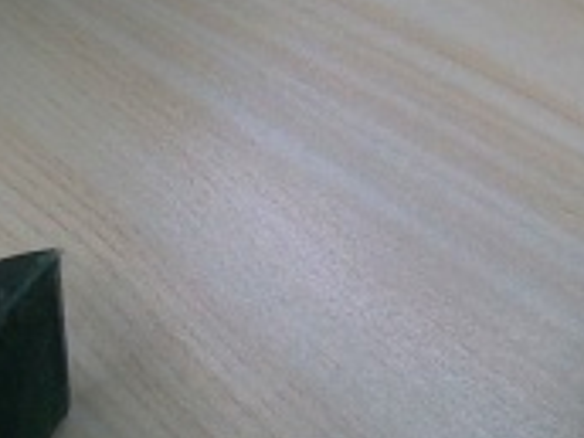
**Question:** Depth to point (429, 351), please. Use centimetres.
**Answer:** Somewhere near 10.4 centimetres.

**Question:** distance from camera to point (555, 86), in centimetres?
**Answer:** Estimated at 12.8 centimetres.

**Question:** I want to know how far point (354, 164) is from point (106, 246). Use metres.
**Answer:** It's about 0.041 metres.

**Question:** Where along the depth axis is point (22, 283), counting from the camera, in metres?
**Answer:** The depth is 0.078 metres.

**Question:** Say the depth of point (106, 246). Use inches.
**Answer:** 4.5 inches.

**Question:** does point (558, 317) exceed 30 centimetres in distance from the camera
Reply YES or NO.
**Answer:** NO.

